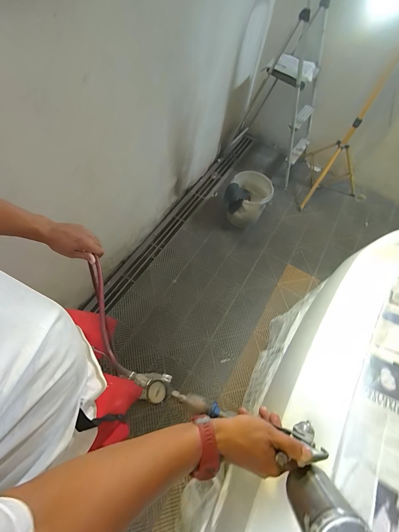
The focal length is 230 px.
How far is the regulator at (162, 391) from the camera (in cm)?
43.8
